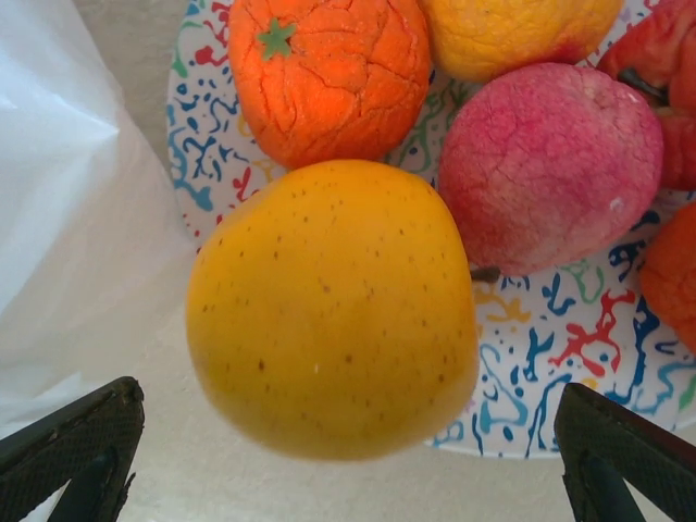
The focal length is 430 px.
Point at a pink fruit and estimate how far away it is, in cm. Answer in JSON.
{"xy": [549, 162], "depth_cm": 10.2}
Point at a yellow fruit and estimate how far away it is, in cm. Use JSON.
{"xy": [332, 311], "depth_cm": 8.1}
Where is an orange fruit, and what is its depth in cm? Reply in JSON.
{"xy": [326, 72], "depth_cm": 11.1}
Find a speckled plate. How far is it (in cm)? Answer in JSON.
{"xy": [544, 348], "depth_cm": 15.2}
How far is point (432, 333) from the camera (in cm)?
8.2
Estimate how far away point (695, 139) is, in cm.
11.7
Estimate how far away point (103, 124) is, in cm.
9.2
